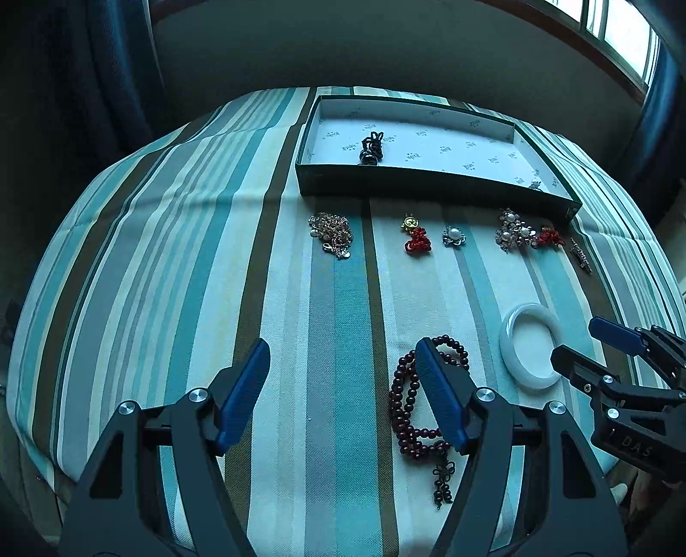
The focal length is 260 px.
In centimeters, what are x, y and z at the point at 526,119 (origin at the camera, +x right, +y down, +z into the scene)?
(67.9, -58.5, 66.5)

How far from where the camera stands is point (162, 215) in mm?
230

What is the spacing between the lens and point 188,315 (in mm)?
170

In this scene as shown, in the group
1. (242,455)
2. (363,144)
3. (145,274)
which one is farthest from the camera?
(363,144)

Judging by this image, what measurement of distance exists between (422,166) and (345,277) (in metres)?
0.17

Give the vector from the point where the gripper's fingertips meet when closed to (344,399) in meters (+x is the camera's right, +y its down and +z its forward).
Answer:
(0.001, 0.037, 0.013)

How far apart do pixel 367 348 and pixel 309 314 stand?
4.5 cm

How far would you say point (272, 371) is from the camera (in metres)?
0.15

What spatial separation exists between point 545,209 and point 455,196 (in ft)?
0.39

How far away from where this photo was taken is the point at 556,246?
214 mm

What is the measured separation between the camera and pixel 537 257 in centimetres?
20.4

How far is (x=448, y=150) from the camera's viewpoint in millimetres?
298

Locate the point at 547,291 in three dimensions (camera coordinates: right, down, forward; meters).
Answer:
(0.184, 0.012, 0.184)

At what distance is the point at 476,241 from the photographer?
8.36 inches

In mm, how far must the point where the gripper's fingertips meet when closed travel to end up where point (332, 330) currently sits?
38

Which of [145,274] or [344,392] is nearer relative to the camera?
[344,392]

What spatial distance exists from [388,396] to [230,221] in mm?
194

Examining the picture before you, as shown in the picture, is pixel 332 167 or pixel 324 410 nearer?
pixel 324 410

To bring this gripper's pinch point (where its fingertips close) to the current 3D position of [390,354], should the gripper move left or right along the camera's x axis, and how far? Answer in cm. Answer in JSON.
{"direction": "right", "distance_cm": 3.0}

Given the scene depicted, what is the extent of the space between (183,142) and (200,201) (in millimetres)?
236

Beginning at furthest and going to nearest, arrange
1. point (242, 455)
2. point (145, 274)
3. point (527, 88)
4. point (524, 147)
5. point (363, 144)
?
point (527, 88) → point (524, 147) → point (363, 144) → point (145, 274) → point (242, 455)

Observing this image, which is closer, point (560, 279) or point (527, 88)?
point (560, 279)

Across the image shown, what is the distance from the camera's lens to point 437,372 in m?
0.09

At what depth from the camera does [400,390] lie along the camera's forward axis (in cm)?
13.6

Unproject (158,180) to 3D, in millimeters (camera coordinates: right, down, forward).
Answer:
(-243, -128, 269)

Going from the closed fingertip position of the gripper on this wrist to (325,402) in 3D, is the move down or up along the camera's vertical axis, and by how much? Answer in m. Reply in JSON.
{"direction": "down", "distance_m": 0.039}

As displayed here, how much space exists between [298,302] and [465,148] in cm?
30.6
